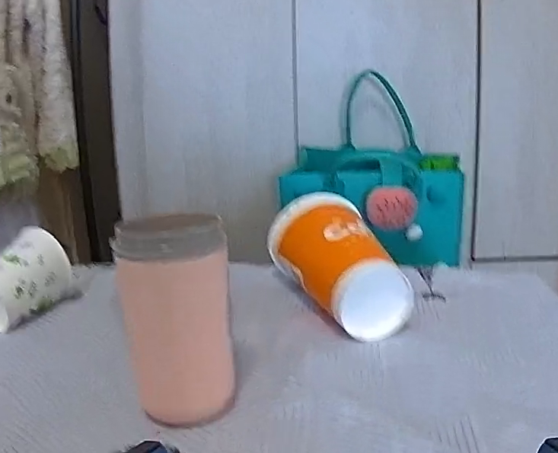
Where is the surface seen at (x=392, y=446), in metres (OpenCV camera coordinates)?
(0.058, 0.114, 0.277)

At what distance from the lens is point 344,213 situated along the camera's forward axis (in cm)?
47.0

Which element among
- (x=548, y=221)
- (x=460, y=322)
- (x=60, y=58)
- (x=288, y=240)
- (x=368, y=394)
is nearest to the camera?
(x=368, y=394)

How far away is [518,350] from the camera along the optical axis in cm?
37.3

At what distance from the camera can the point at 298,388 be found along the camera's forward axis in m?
0.34

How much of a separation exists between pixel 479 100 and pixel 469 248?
0.983 ft

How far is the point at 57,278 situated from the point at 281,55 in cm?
67.2

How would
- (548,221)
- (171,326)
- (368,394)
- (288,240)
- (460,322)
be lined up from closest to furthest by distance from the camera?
(171,326) < (368,394) < (460,322) < (288,240) < (548,221)

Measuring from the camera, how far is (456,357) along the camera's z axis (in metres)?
0.37

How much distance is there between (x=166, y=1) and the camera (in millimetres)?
988

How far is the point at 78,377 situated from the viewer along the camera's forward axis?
1.187 feet

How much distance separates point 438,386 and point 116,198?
96.4 cm

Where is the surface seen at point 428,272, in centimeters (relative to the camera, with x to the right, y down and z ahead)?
(14.4, 4.4, 53.5)

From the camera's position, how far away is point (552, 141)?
1.04m

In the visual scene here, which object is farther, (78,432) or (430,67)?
(430,67)

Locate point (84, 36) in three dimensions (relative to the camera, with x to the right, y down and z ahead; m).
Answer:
(-0.452, -0.446, 1.209)

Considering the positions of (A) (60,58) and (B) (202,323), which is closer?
(B) (202,323)

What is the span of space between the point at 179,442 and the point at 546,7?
3.434 ft

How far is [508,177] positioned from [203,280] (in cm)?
92.2

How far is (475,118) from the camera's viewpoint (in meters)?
1.03

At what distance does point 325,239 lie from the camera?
1.436 ft

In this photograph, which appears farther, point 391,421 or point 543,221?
point 543,221

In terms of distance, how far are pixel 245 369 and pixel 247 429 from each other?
0.222 feet
